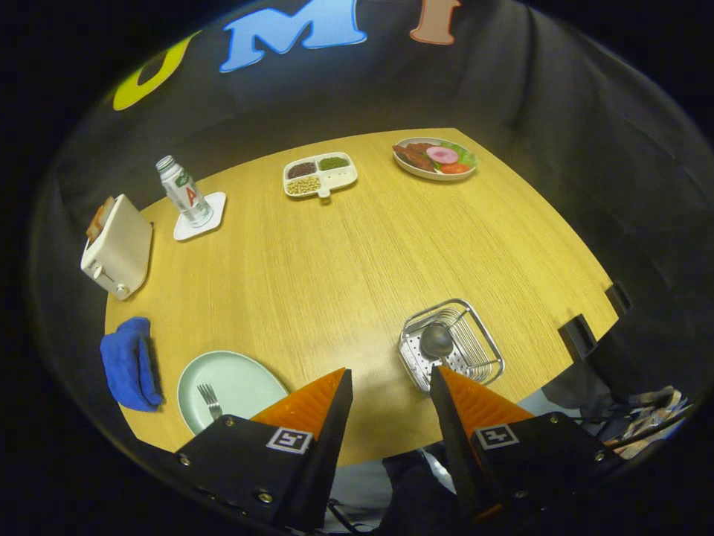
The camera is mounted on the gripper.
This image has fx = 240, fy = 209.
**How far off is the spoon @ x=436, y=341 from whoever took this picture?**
about 241 mm

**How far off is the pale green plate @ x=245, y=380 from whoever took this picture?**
about 270 mm

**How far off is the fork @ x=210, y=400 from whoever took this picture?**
about 249 mm

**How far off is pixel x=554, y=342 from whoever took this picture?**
about 247 mm

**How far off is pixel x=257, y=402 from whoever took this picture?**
about 253 mm

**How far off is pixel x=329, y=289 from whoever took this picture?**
about 357 mm

